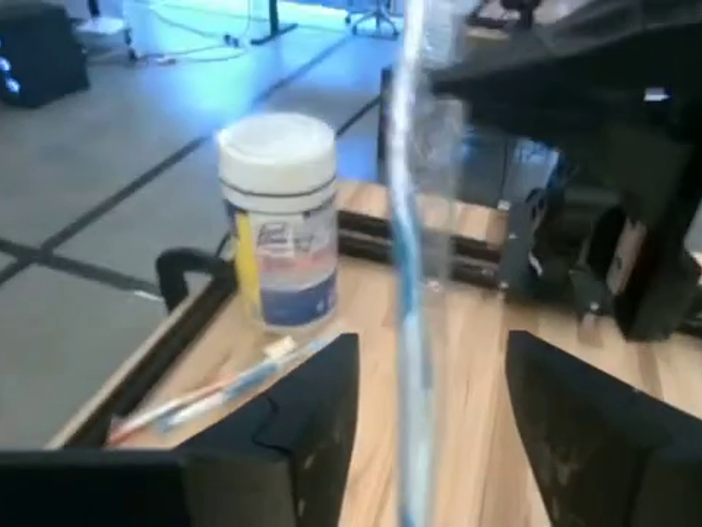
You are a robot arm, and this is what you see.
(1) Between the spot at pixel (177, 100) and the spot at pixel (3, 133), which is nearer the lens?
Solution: the spot at pixel (3, 133)
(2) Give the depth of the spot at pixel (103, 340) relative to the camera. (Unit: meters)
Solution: around 1.70 metres
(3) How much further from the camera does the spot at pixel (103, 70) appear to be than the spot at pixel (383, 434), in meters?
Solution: around 3.35 metres
